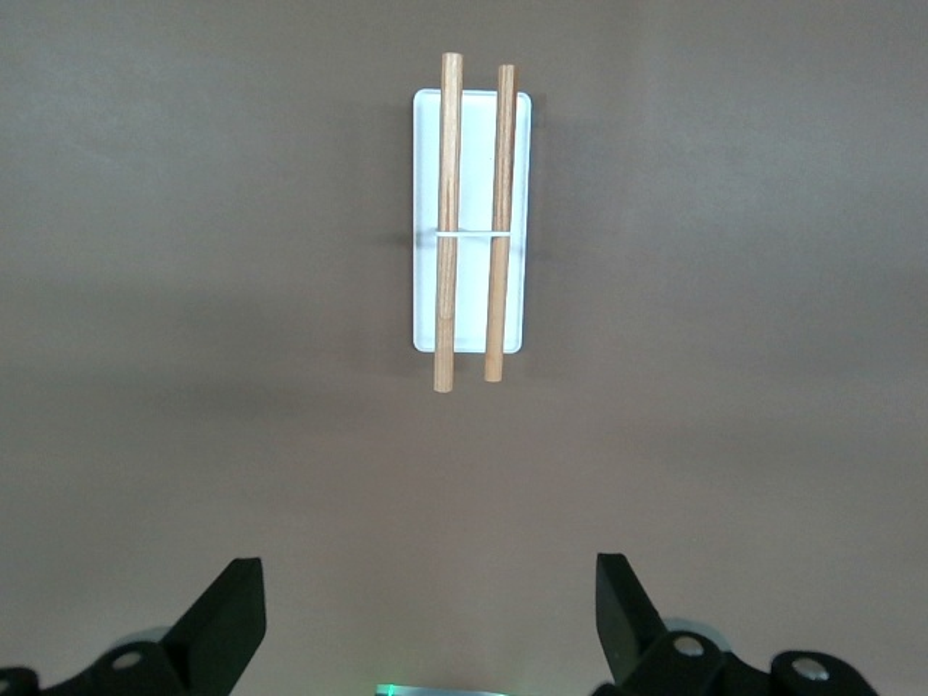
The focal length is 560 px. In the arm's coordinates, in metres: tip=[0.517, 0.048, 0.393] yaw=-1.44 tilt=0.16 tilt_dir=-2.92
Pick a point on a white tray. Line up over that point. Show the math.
White tray: pixel (479, 105)
Where the gripper would land: (449, 351)
Offset right in the picture ≈ 0.030 m
Offset up in the picture ≈ 0.194 m
Picture right, in the arm's axes = (cos(yaw), sin(yaw)) = (cos(-1.44), sin(-1.44)) = (0.130, -0.991)
Picture up, in the arm's axes = (-sin(yaw), cos(yaw)) = (0.991, 0.130)
Move = offset right × picture right + offset up × picture up = 0.030 × (0.130, -0.991) + 0.194 × (0.991, 0.130) = (0.196, -0.005) m
New position = tip + move = (0.517, 0.048) + (0.196, -0.005) = (0.713, 0.043) m
Distance to move = √(0.196² + (-0.005)²) = 0.196 m
Already lined up (within 0.02 m)? 0.196 ≥ 0.02, so no
